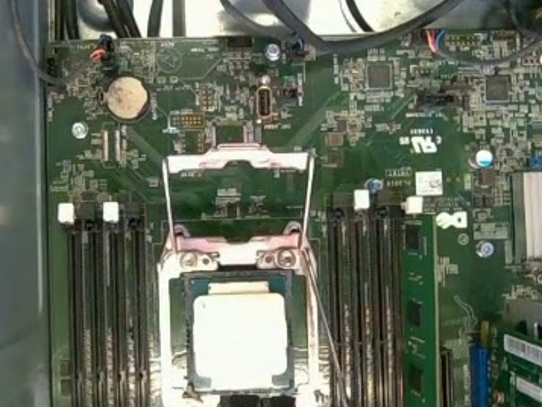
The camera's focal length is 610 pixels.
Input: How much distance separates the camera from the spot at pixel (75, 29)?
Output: About 29.7 centimeters
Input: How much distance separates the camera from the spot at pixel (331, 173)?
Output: About 29.4 centimeters
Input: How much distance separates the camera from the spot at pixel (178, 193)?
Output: About 28.7 centimeters
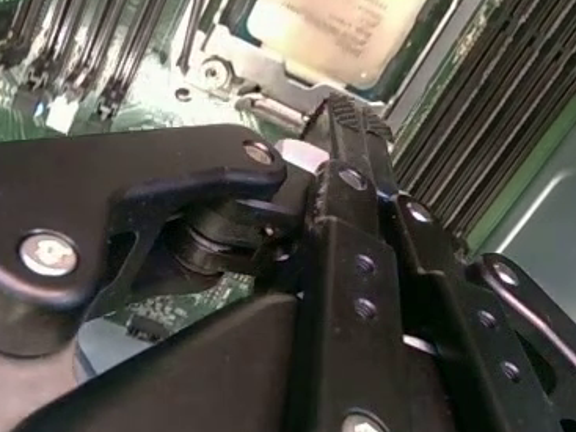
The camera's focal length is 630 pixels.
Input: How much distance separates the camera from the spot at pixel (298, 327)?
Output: About 8.2 centimeters
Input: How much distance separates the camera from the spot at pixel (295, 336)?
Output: About 8.1 centimeters
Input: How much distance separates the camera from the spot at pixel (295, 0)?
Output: About 16.9 centimeters
